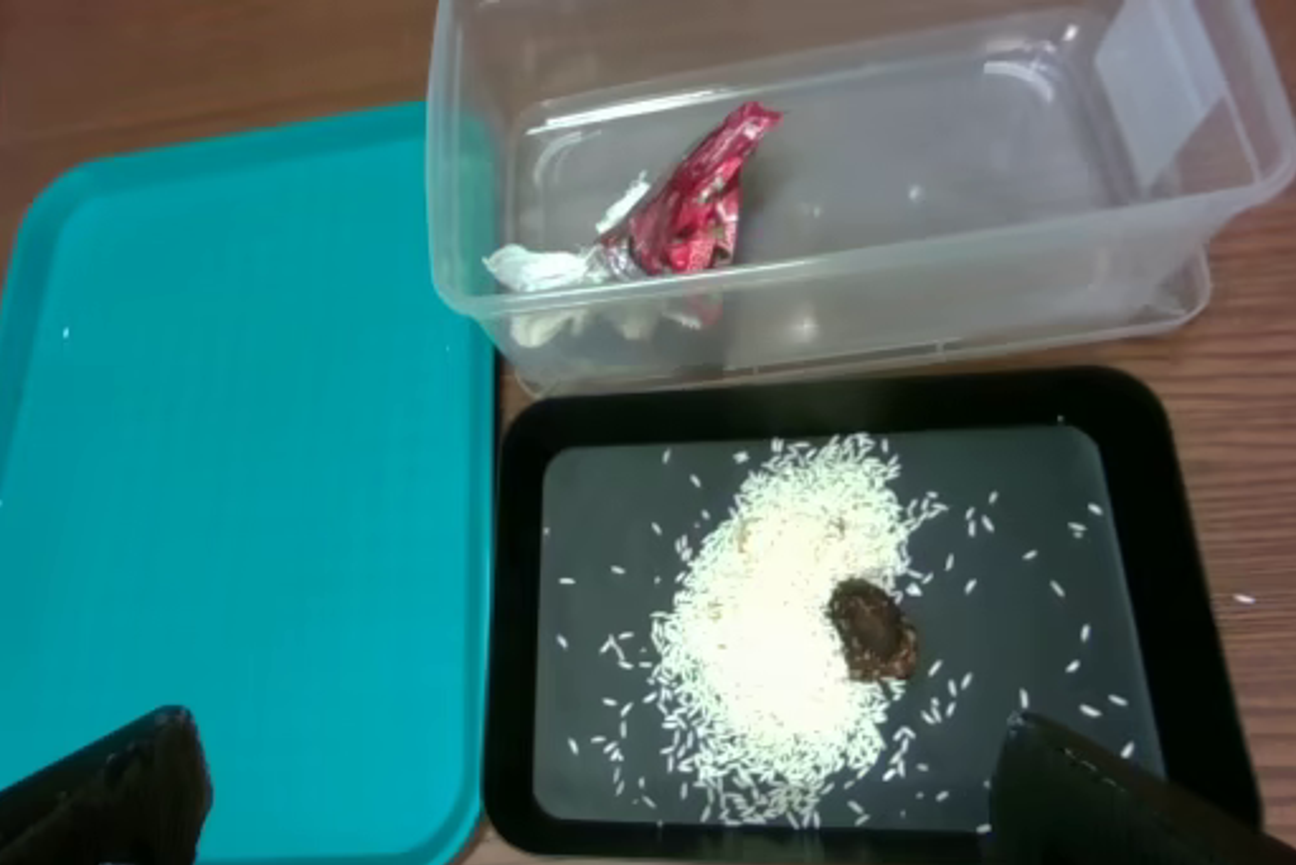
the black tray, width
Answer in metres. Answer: 0.190 meters
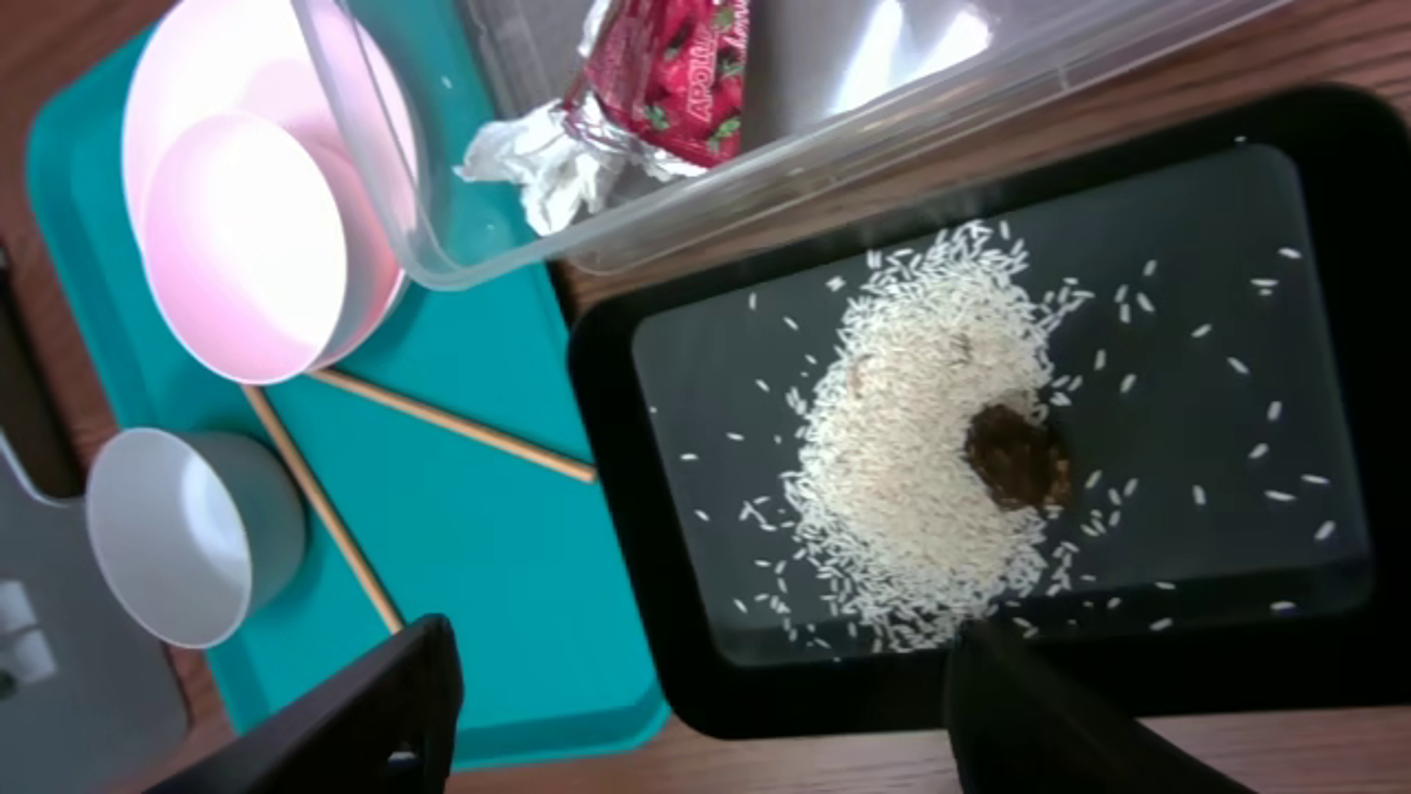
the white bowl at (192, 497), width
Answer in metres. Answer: 0.114 meters
